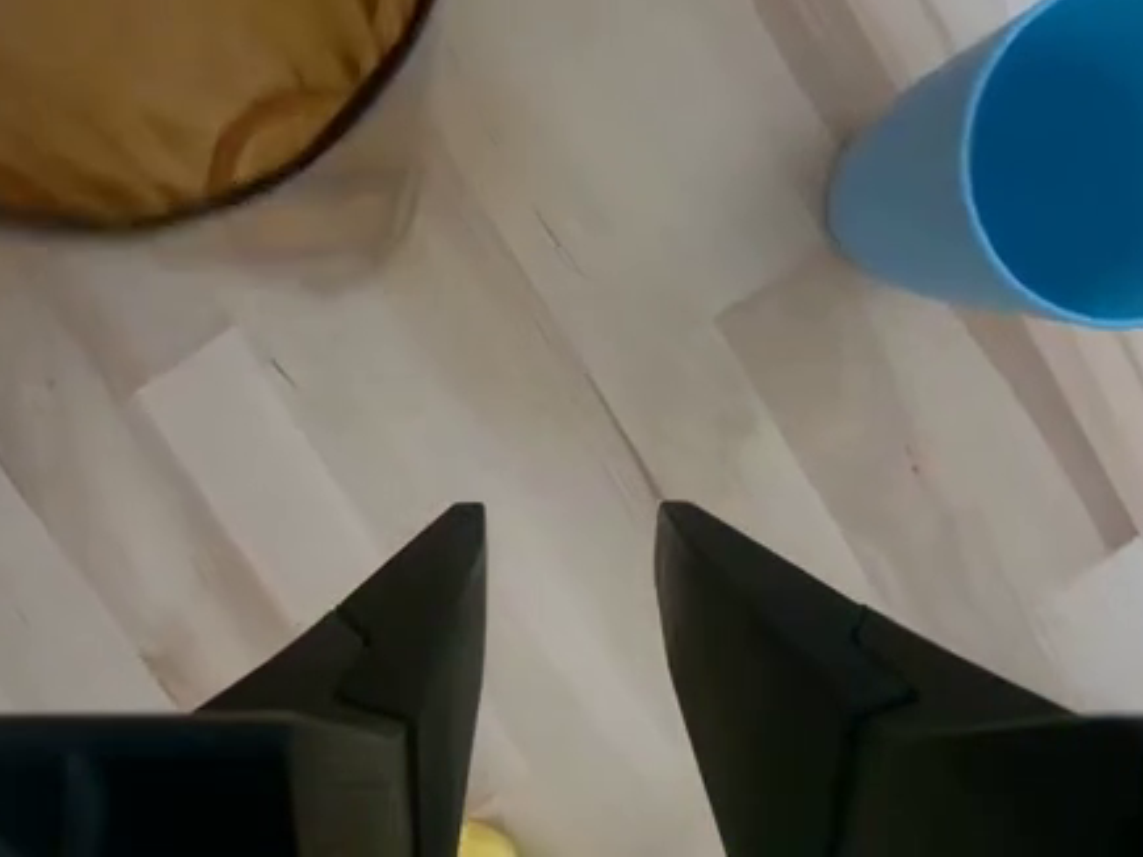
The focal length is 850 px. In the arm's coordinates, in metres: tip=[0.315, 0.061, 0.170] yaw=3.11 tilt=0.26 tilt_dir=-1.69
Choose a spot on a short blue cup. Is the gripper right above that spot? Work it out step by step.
Short blue cup: pixel (1062, 187)
Spot straight below the gripper: (522, 388)
Offset right in the image ≈ 0.161 m
Offset up in the image ≈ 0.064 m
Image right, in the arm's axes = (cos(yaw), sin(yaw)) = (cos(3.11), sin(3.11)) = (-1.000, 0.032)
Image up, in the arm's axes = (-sin(yaw), cos(yaw)) = (-0.032, -1.000)
Move = offset right × image right + offset up × image up = 0.161 × (-1.000, 0.032) + 0.064 × (-0.032, -1.000) = (-0.163, -0.059) m
Target = tip + move = (0.315, 0.061) + (-0.163, -0.059) = (0.152, 0.002) m
Distance to move = √((-0.163)² + (-0.059)²) = 0.173 m
Lined up (within 0.02 m)? 0.173 ≥ 0.02, so no
